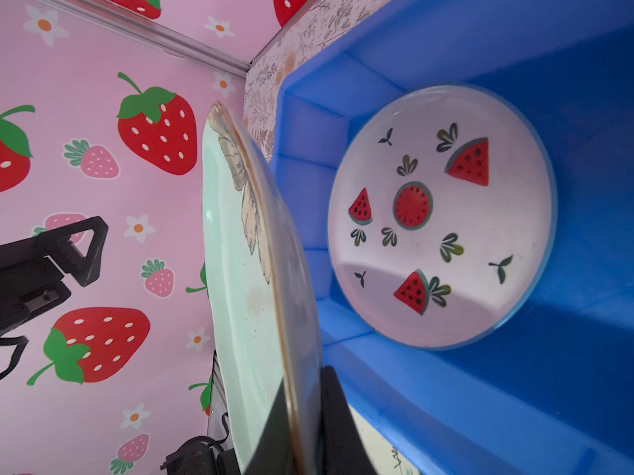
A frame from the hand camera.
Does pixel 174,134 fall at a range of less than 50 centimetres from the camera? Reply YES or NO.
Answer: NO
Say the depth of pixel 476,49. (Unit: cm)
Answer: About 18 centimetres
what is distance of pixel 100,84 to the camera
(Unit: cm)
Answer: About 55 centimetres
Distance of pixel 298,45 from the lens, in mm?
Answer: About 453 millimetres
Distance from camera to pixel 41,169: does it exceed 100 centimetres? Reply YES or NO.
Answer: NO
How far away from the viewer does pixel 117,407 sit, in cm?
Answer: About 63 centimetres
